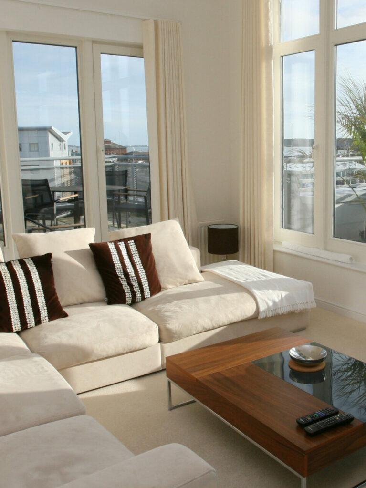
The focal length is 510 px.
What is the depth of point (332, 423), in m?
2.113
